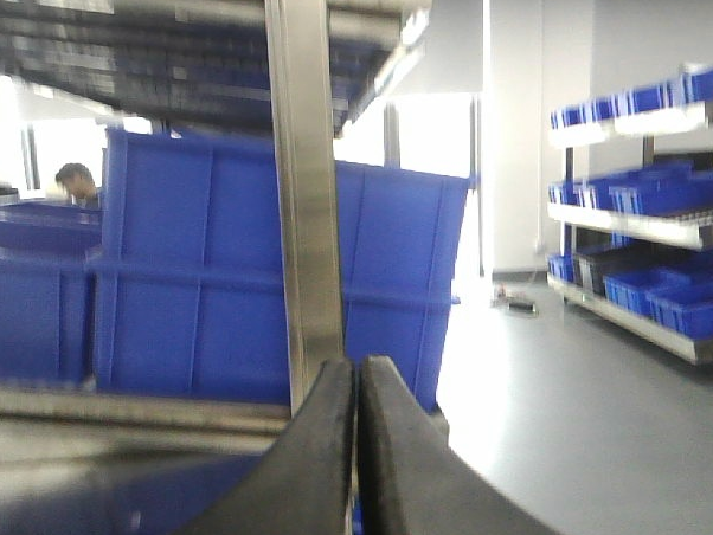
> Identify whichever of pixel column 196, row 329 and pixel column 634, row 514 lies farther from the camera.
Between pixel column 634, row 514 and pixel column 196, row 329, the one that lies farther from the camera is pixel column 634, row 514.
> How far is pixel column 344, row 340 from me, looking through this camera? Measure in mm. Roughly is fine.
From the viewpoint of this photo, pixel column 344, row 340 is 660 millimeters away.
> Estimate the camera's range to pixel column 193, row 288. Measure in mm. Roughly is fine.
The range from the camera to pixel column 193, row 288 is 726 millimeters.
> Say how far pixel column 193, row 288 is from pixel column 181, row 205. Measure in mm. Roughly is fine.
distance from pixel column 193, row 288 to pixel column 181, row 205 is roughly 103 millimeters
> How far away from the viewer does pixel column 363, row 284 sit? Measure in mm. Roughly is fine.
Pixel column 363, row 284 sits 745 millimeters from the camera.
